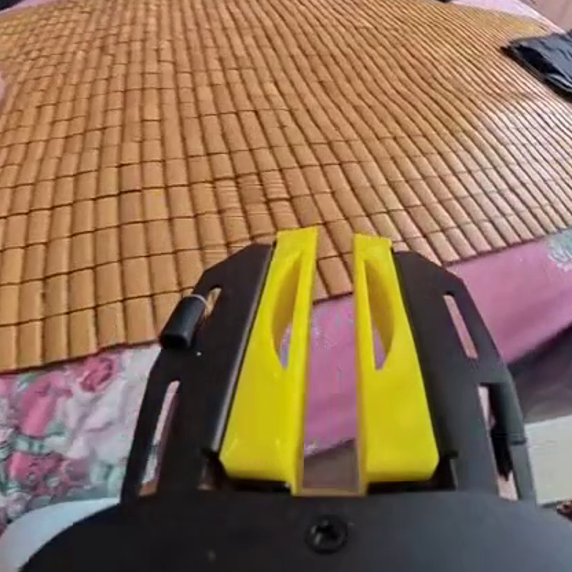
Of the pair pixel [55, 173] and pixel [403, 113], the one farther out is pixel [403, 113].
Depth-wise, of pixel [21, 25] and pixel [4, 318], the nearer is pixel [4, 318].
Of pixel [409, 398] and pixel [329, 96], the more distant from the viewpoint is pixel [329, 96].
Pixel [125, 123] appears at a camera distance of 17 inches.
